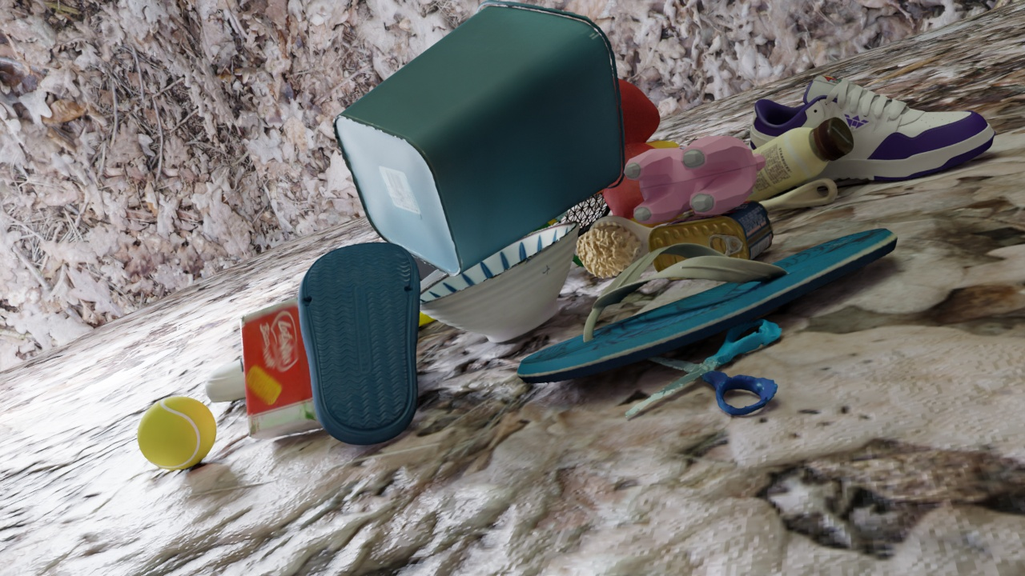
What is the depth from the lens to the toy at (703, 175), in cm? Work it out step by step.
Edges: (639, 189), (765, 163)
Physical span across the line of sight ~ 11.9 cm
Span in the image = sqrt((765 - 639)**2 + (189 - 163)**2) = 129 px
Focal length ~ 730 px
Distance = focal length * physical span / span in the image = 730 * 11.9 / 129 = 67.3 cm
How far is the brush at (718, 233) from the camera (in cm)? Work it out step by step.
Edges: (577, 246), (831, 202)
Physical span across the line of sight ~ 27.0 cm
Span in the image = sqrt((831 - 577)**2 + (246 - 202)**2) = 258 px
Distance = focal length * physical span / span in the image = 730 * 27.0 / 258 = 76.4 cm
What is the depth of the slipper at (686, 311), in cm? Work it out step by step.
Edges: (523, 381), (896, 240)
Physical span across the line of sight ~ 28.9 cm
Span in the image = sqrt((896 - 523)**2 + (381 - 240)**2) = 399 px
Distance = focal length * physical span / span in the image = 730 * 28.9 / 399 = 52.9 cm
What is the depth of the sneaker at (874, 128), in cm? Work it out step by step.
Edges: (756, 101), (978, 155)
Physical span across the line of sight ~ 24.3 cm
Span in the image = sqrt((978 - 756)**2 + (155 - 101)**2) = 228 px
Distance = focal length * physical span / span in the image = 730 * 24.3 / 228 = 77.8 cm
